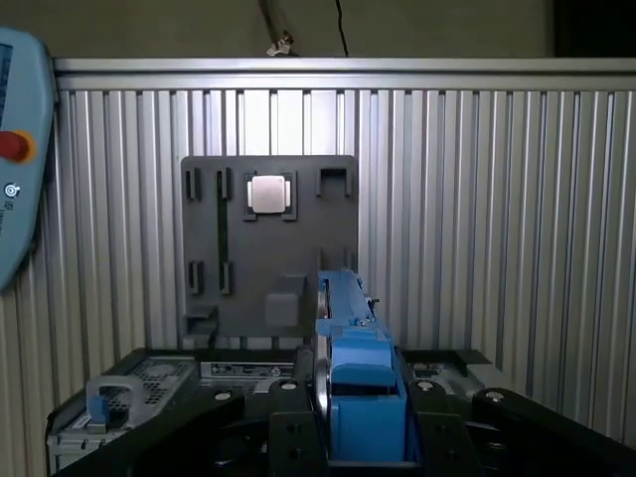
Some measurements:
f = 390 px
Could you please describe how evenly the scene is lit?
The lighting is uneven, with a bright patch near the upper middle of the ridged surface and darker areas towards the edges.
For this photo, is the teach pendant at pixel 15,148 or the point at pixel 357,363 closer to the camera?
point at pixel 357,363
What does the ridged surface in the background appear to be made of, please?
It appears to be made of metal, possibly aluminium.
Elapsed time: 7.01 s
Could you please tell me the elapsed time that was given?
7.01 s
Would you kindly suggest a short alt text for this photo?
Robot's-eye view of a blue gripper tool above a ridged metallic work surface with a dark grey fixture and computer-like hardware.
